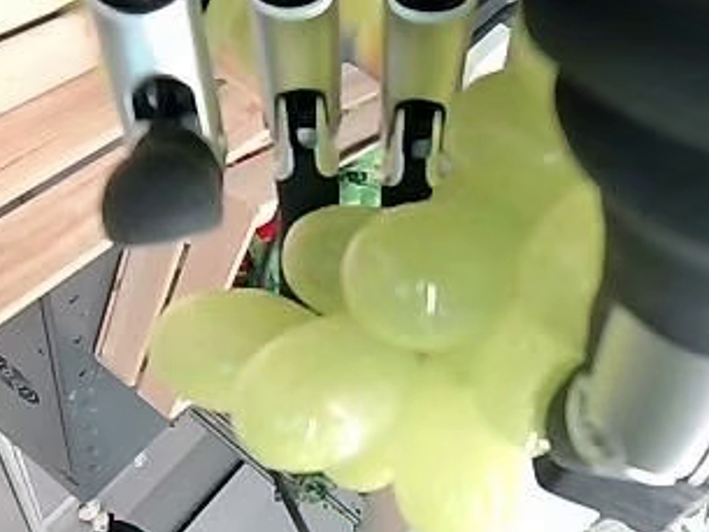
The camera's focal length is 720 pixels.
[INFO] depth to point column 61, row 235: 47.2 cm.
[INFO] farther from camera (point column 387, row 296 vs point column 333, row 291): Point column 333, row 291.
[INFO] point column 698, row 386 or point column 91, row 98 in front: Point column 698, row 386.
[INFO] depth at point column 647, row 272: 7.0 cm.
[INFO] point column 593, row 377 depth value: 8.9 cm.
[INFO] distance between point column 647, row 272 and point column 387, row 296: 4.3 cm.
